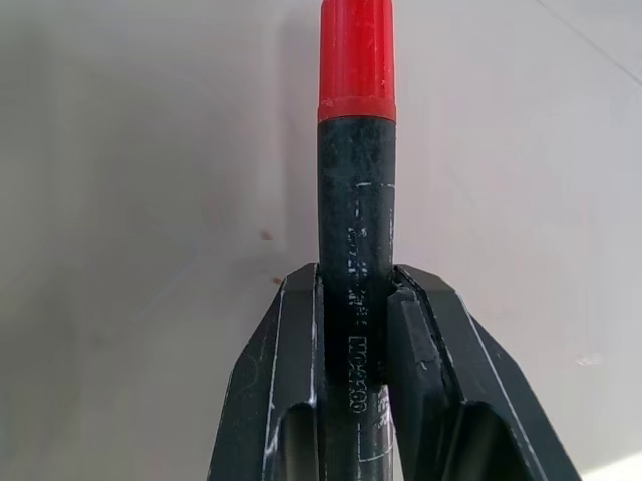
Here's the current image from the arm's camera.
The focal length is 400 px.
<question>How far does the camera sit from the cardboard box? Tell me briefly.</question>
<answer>I don't see a cardboard box.</answer>
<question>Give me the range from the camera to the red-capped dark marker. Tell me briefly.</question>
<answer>3.2in from the camera.</answer>
